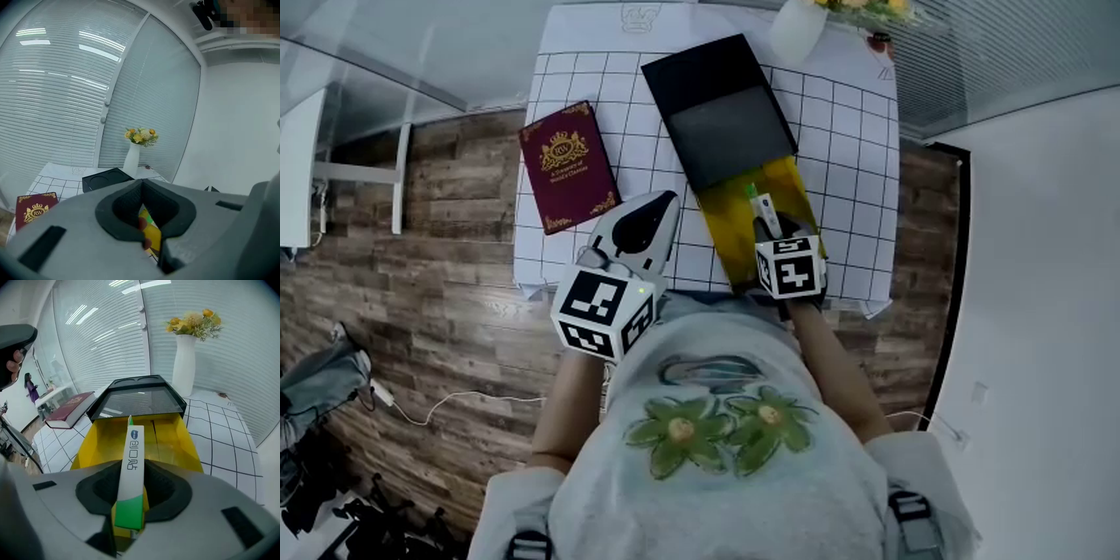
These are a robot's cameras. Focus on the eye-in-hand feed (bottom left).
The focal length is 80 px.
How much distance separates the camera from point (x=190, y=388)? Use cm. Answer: 30.7
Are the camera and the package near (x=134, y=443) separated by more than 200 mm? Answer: nope
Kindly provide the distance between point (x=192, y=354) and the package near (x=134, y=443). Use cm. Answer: 35.2
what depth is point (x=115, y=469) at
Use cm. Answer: 7.6
